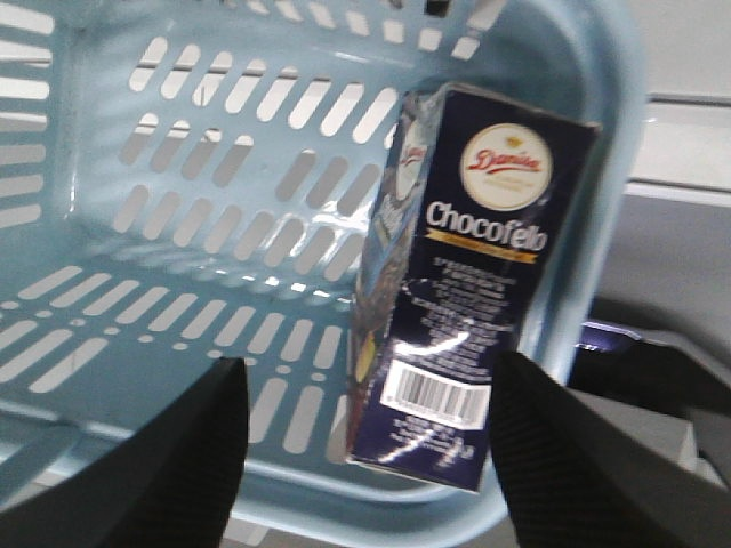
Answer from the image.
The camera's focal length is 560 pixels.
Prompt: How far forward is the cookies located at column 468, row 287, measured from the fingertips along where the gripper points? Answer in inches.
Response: approx. 2.2in

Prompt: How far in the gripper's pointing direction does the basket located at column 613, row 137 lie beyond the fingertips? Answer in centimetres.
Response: approx. 6.1cm

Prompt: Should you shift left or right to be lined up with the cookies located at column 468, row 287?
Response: right

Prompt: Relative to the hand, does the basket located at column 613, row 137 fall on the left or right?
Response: right

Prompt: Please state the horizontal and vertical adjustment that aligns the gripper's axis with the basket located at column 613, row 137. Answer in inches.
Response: 2.8in to the right / 1.7in up

